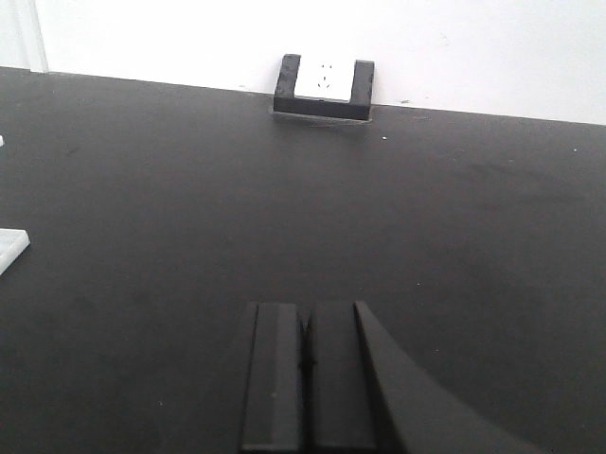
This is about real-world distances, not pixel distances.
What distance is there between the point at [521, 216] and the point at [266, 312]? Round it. 44 cm.
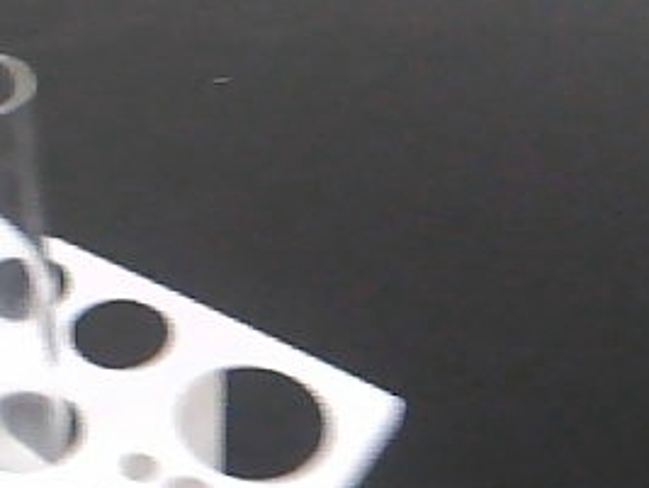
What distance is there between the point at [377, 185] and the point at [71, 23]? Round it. 18 cm.
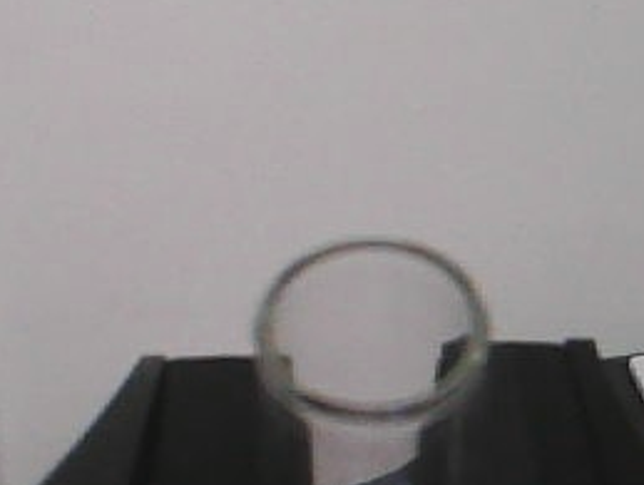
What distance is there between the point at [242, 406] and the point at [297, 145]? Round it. 71 cm.
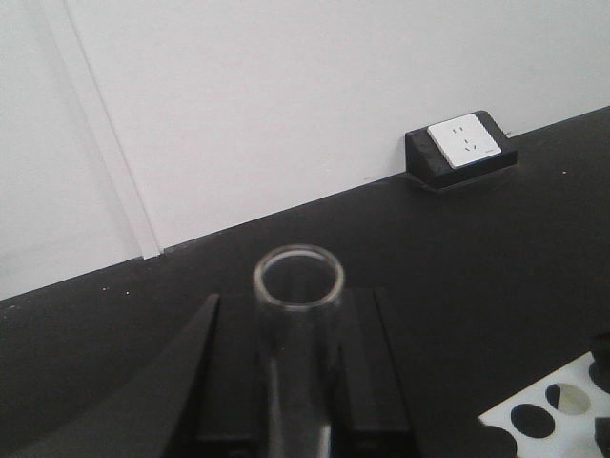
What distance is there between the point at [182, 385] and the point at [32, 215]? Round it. 63 cm.
